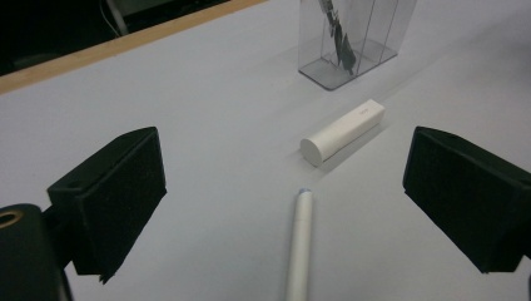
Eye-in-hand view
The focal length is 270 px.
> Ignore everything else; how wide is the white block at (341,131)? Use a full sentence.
The width across the white block at (341,131) works out to 2.3 cm.
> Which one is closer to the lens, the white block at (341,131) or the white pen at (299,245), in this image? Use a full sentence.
Of the white block at (341,131) and the white pen at (299,245), the camera is closer to the white pen.
